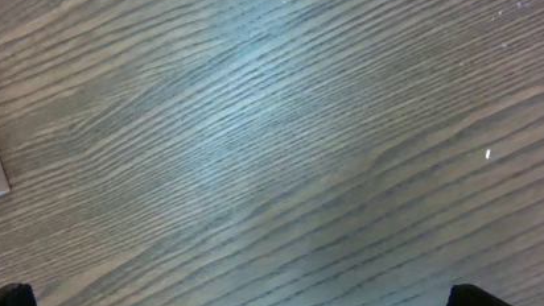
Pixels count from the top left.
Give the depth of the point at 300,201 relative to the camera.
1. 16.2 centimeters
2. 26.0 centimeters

2

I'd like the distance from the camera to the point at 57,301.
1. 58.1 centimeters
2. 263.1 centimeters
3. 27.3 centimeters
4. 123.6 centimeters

3

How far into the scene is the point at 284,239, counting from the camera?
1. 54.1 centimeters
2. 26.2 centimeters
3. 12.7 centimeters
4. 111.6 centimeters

2

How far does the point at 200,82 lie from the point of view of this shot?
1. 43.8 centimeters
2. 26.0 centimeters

2

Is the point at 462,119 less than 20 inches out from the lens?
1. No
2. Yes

2

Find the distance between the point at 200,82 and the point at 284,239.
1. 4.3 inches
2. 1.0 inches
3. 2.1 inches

1

